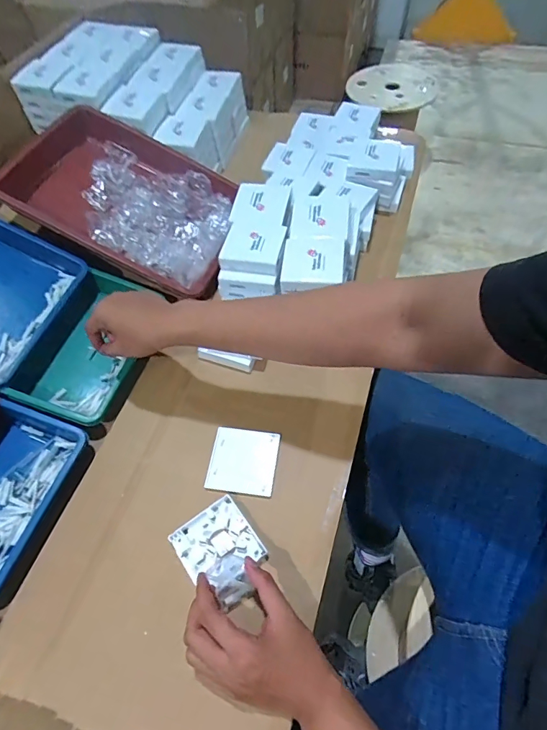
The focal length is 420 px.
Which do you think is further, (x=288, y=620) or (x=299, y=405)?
(x=299, y=405)

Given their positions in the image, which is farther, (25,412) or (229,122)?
(229,122)

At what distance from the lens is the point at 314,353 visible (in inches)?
17.57

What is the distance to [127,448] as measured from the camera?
57.1cm

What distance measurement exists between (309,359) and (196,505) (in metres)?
0.260

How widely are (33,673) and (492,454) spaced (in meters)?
0.578

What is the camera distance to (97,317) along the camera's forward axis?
511mm

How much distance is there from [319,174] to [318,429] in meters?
0.493

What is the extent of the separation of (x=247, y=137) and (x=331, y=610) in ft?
3.690

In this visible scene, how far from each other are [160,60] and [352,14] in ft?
6.069

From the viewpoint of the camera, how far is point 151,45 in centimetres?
81.9

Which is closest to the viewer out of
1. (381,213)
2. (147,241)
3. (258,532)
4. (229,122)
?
(258,532)

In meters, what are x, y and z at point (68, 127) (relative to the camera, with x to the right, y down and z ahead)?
(-0.347, -0.397, 0.726)

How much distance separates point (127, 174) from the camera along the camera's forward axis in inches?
29.72

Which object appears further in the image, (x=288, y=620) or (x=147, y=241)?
(x=147, y=241)

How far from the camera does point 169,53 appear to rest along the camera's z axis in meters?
0.828

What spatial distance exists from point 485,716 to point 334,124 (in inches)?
38.09

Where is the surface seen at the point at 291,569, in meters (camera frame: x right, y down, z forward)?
(0.020, 0.237, 0.466)

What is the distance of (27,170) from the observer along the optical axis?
2.233 ft

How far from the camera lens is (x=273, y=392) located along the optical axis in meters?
0.603

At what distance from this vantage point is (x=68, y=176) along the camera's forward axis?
70.6cm

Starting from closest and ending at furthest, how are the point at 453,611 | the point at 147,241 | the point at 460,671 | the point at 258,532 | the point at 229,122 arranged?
the point at 460,671
the point at 453,611
the point at 258,532
the point at 147,241
the point at 229,122

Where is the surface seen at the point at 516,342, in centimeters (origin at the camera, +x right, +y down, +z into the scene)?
(17.1, -1.5, 29.4)
